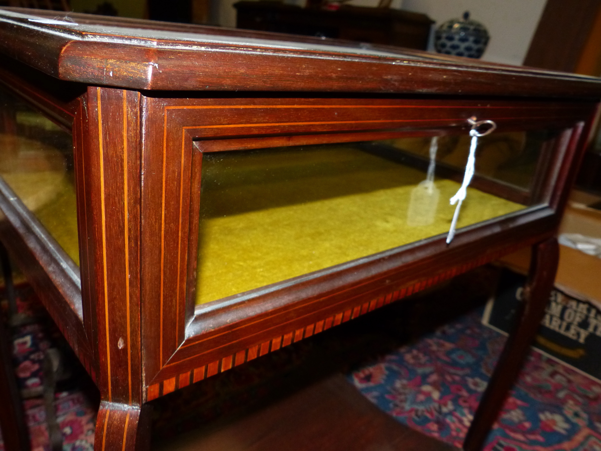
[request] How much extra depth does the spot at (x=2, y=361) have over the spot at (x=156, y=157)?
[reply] 0.309 m.
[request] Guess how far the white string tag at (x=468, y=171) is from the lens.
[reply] 0.659 m.
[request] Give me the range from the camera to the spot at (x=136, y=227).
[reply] 0.452 m.
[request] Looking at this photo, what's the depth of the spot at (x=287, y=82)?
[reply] 0.466 m.
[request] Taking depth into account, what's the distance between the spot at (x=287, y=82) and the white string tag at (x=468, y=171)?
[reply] 0.257 m.
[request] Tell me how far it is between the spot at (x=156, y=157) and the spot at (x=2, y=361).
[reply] 0.423 m.
